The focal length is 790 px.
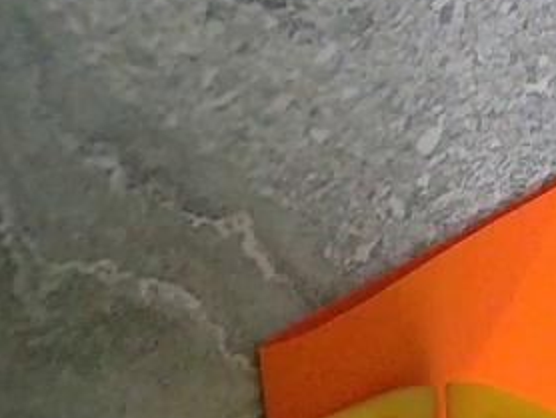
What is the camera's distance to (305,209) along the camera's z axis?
0.247 feet

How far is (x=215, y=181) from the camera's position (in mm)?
68

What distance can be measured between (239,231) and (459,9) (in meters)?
0.033

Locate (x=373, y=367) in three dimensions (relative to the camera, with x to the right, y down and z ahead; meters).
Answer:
(0.010, 0.017, 0.087)

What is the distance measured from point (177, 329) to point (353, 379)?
0.077 feet

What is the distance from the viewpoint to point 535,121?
94 mm

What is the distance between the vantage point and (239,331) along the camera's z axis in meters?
0.075

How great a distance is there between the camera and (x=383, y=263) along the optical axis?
0.084 m

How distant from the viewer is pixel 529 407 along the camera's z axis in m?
0.081

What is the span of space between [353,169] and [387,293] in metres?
0.016

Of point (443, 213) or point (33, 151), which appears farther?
point (443, 213)

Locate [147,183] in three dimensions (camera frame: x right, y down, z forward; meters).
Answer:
(-0.010, -0.002, 0.065)

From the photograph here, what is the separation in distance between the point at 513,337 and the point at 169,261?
5.3 centimetres

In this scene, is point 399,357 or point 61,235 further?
point 399,357

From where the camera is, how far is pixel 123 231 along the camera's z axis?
6.5 centimetres

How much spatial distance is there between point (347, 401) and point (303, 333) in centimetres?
1.1

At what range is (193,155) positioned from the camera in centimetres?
6.6

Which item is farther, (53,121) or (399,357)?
(399,357)

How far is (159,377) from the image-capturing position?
0.071m

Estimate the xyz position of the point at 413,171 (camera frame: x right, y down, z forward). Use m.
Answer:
(0.014, -0.004, 0.083)

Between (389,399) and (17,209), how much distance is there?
0.045 metres
